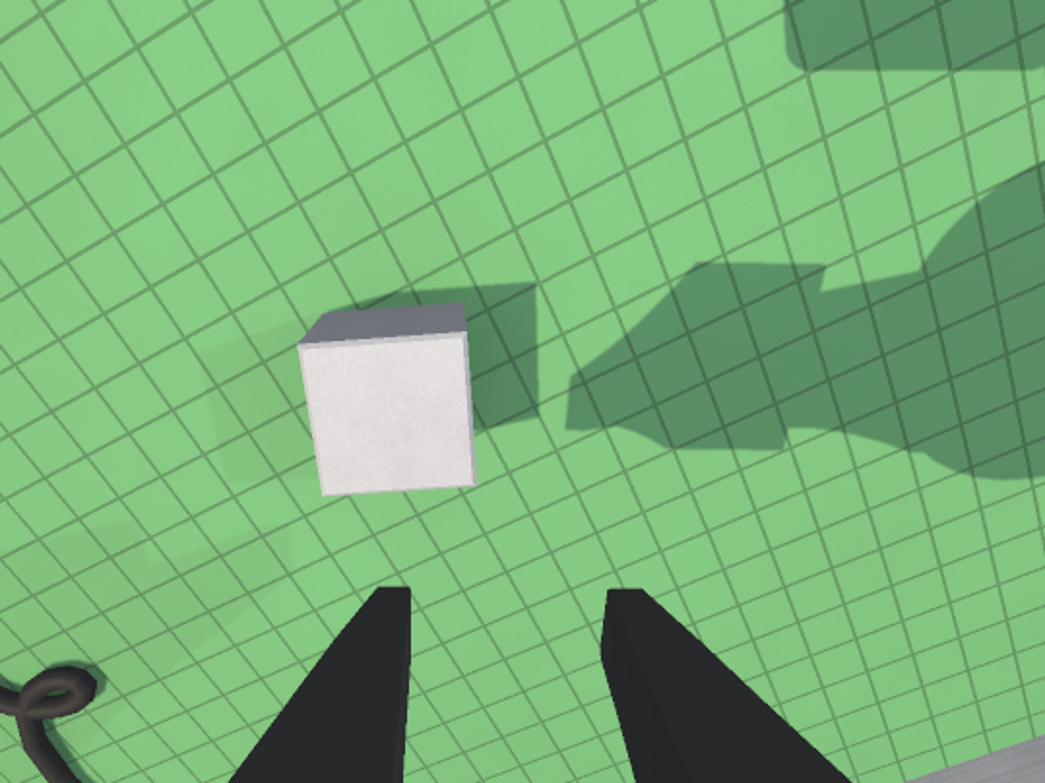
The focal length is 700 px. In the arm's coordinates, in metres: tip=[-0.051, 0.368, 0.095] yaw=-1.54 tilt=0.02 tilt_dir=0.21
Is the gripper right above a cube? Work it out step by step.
Cube: at (390, 400)
Where the gripper would land: (484, 442)
Error right in the image ≈ -0.019 m
Error up in the image ≈ 0.021 m
Image right, in the arm's axes = (cos(yaw), sin(yaw)) = (cos(-1.54), sin(-1.54)) = (0.031, -1.000)
Image up, in the arm's axes = (-sin(yaw), cos(yaw)) = (1.000, 0.031)
Move = error right * image right + error up * image up = -0.019 * (0.031, -1.000) + 0.021 * (1.000, 0.031) = (0.020, 0.020) m
New position = tip + move = (-0.051, 0.368) + (0.020, 0.020) = (-0.031, 0.388) m
Length of the move = sqrt(0.020^2 + 0.020^2) = 0.028 m
Lined up (within 0.02 m)? 0.028 >= 0.02, so no
